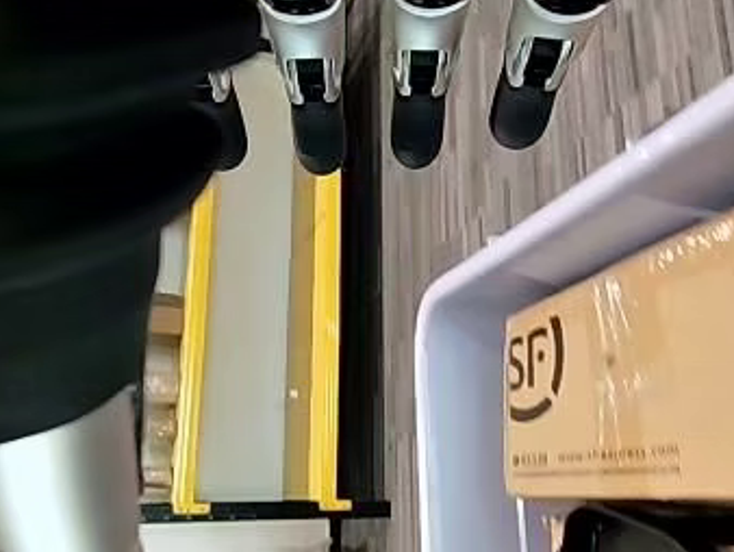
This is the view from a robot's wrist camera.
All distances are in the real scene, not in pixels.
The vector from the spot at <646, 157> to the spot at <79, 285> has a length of 23.2 centimetres.
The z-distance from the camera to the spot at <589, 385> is 33.5 centimetres.
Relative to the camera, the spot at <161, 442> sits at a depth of 144.9 centimetres.
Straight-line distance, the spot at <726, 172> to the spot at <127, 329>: 23.5 centimetres.
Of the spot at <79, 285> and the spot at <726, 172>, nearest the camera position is the spot at <79, 285>.
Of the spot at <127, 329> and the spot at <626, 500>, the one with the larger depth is the spot at <626, 500>.
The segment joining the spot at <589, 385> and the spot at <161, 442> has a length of 127.4 centimetres.
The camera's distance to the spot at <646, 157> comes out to 25.6 centimetres.
